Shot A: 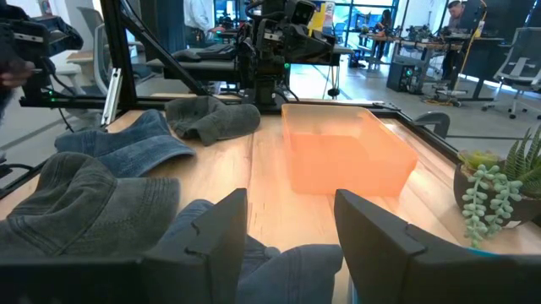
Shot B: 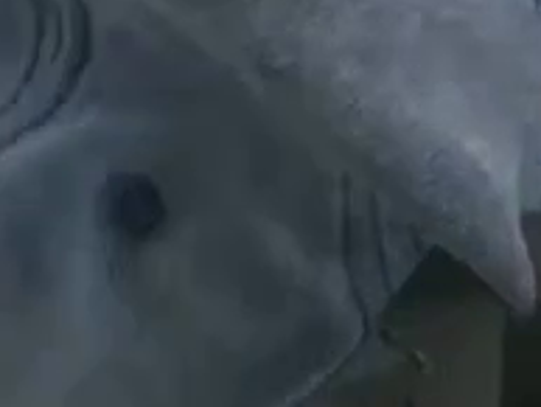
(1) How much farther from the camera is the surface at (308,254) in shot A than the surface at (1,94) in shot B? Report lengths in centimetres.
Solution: 8.3 centimetres
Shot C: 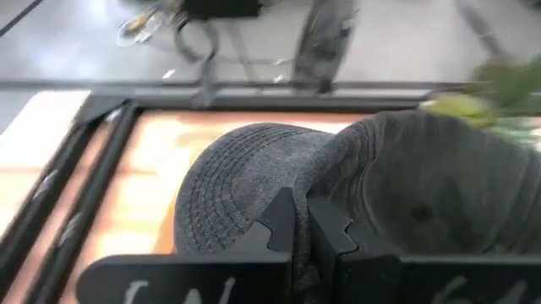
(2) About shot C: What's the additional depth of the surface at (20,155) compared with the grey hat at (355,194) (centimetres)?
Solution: about 23.7 centimetres
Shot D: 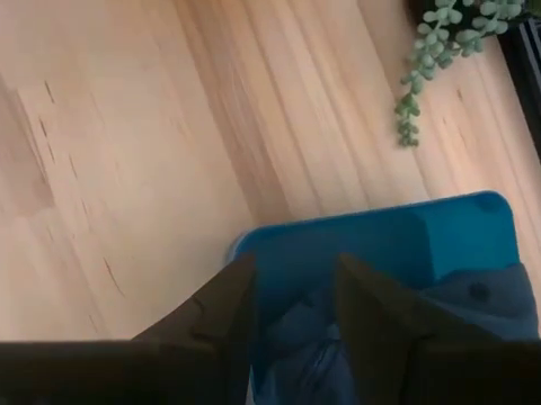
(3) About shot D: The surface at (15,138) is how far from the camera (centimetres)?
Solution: about 21.3 centimetres
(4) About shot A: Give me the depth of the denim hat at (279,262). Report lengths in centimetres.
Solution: about 21.6 centimetres
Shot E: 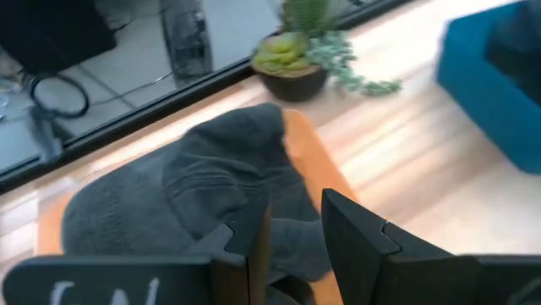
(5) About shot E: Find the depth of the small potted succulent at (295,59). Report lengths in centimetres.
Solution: about 30.2 centimetres
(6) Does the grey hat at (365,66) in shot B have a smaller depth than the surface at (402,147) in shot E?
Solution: yes
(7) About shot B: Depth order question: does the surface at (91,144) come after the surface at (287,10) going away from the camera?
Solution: yes
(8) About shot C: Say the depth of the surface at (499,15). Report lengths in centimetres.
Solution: about 219.3 centimetres
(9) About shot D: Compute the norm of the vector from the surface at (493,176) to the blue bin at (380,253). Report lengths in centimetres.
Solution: about 13.5 centimetres
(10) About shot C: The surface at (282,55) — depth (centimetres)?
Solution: about 186.7 centimetres
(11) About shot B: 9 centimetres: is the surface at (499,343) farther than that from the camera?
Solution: no
